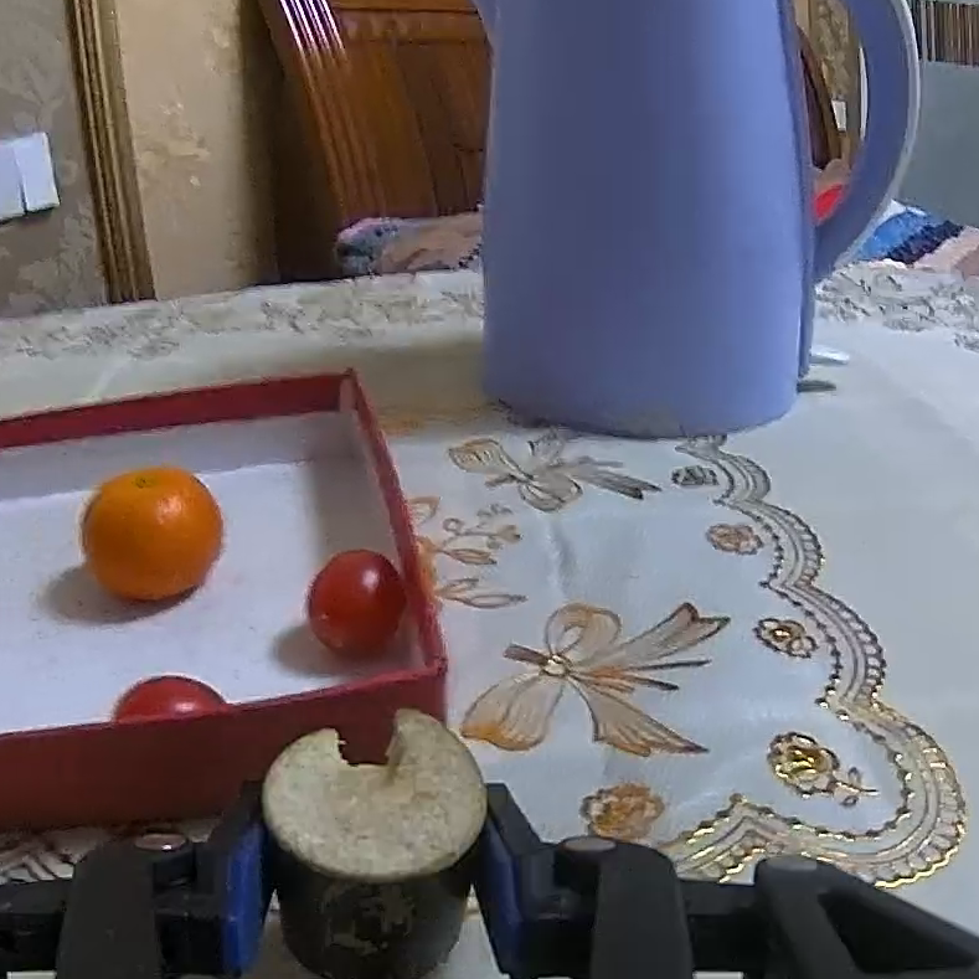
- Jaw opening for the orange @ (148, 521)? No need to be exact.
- 4 cm
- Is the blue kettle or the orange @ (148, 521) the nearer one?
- the orange
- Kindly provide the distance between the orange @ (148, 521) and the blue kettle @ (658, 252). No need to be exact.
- 22 cm
